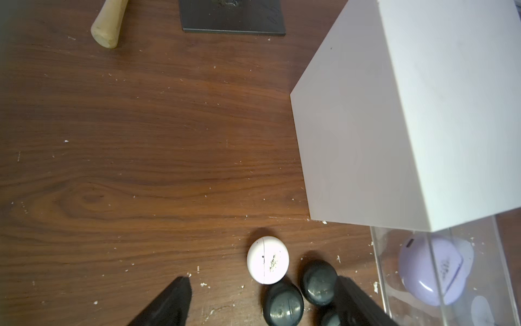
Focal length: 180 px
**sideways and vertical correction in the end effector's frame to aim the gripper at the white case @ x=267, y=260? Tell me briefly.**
You'd move 8 mm right and 84 mm down.

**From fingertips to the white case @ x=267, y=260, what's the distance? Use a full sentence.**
Measured from the fingertips, the white case @ x=267, y=260 is 115 mm away.

